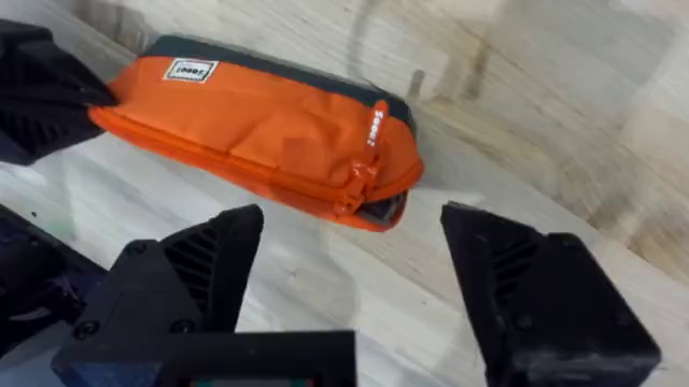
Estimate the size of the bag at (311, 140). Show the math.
Physical size ≈ 22.7 cm
Endpoints: (118, 76), (420, 177)
Size in pixels = √((420 − 118)² + (177 − 76)²) = 318 px
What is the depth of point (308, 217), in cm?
36.2
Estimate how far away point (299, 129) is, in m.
0.246
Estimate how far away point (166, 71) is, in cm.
27.9
